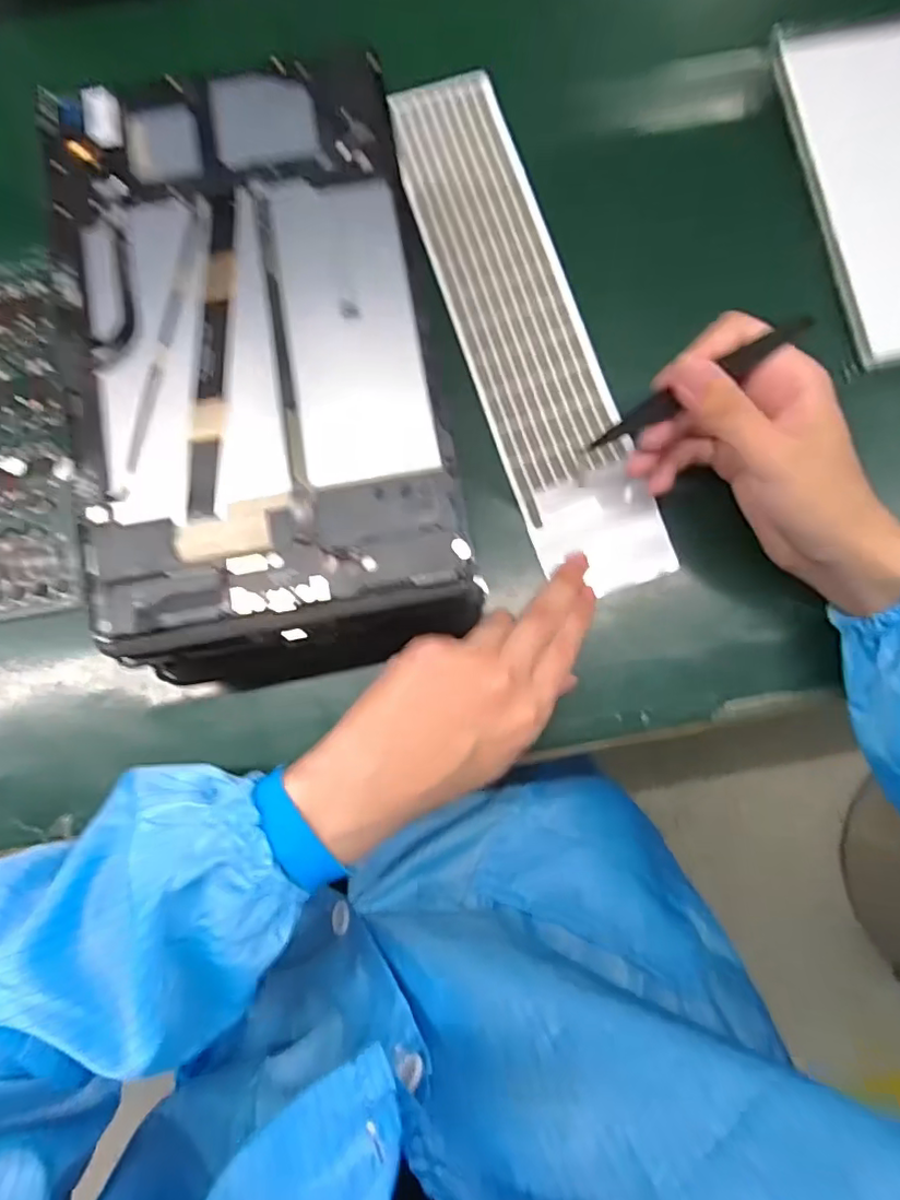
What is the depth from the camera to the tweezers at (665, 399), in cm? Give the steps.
Edge pixels: (586, 448), (811, 326)
Actual size parallel to the image plane ≈ 11.6 cm
Size in pixels = √((811 − 586)² + (448 − 326)²) = 256 px
Focal length ≈ 630 px
Distance from the camera = focal length × actual size ÷ size in pixels = 630 × 11.6 ÷ 256 = 28.5 cm
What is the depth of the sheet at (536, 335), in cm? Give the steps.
Edge pixels: (426, 86), (619, 591)
Actual size parallel to the image plane ≈ 30.9 cm
Size in pixels = √((619 − 426)² + (591 − 86)²) = 541 px
Distance from the camera = focal length × actual size ÷ size in pixels = 630 × 30.9 ÷ 541 = 36.0 cm
